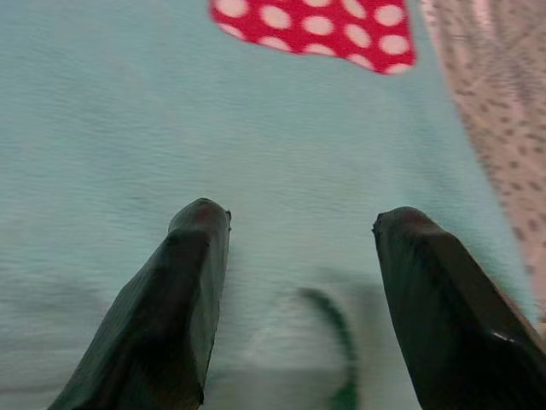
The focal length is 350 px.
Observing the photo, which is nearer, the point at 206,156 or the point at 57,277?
the point at 57,277

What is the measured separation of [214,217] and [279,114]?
7.7 centimetres

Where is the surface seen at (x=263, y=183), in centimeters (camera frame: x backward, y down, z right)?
(-13.4, -0.7, -0.4)

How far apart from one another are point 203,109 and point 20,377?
104 millimetres

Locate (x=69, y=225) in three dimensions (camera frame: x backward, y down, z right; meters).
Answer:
(-0.111, 0.007, -0.065)

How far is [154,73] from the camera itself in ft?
0.46

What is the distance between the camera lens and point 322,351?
0.12m

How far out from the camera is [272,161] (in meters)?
0.14

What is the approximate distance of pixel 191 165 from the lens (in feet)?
0.42

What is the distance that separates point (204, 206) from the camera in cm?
9.7

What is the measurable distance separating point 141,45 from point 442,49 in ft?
0.62

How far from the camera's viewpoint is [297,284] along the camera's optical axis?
12.1 cm

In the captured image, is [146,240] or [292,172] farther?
[292,172]

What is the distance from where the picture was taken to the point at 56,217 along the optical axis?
11.1cm

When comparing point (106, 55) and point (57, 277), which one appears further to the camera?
point (106, 55)

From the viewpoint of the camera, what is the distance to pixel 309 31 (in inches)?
7.21

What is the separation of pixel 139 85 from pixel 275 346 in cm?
10.9
